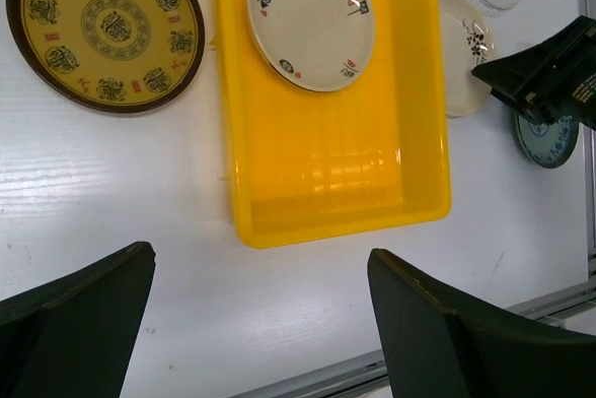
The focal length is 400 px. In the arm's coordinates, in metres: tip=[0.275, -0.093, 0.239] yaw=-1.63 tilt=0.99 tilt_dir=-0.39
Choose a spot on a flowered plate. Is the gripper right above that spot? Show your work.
Flowered plate: at (309, 7)
Going straight down, the gripper lands at: (154, 233)
Offset right in the image ≈ 0.146 m
Offset up in the image ≈ 0.234 m
Image right, in the arm's axes = (cos(yaw), sin(yaw)) = (cos(-1.63), sin(-1.63)) = (-0.059, -0.998)
Image up, in the arm's axes = (-sin(yaw), cos(yaw)) = (0.998, -0.059)
Move = offset right × image right + offset up × image up = 0.146 × (-0.059, -0.998) + 0.234 × (0.998, -0.059) = (0.225, -0.160) m
Target = tip + move = (0.275, -0.093) + (0.225, -0.160) = (0.500, -0.253) m
Distance to move = √(0.225² + (-0.160)²) = 0.276 m
Lined up (within 0.02 m)? 0.276 ≥ 0.02, so no
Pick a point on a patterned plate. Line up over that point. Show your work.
Patterned plate: at (110, 31)
Going straight down, the gripper lands at: (154, 233)
Offset right in the image ≈ -0.042 m
Offset up in the image ≈ 0.171 m
Image right, in the arm's axes = (cos(yaw), sin(yaw)) = (cos(-1.63), sin(-1.63)) = (-0.059, -0.998)
Image up, in the arm's axes = (-sin(yaw), cos(yaw)) = (0.998, -0.059)
Move = offset right × image right + offset up × image up = -0.042 × (-0.059, -0.998) + 0.171 × (0.998, -0.059) = (0.173, 0.032) m
Target = tip + move = (0.275, -0.093) + (0.173, 0.032) = (0.448, -0.061) m
Distance to move = √(0.173² + 0.032²) = 0.176 m
Lined up already (within 0.02 m)? 0.176 ≥ 0.02, so no
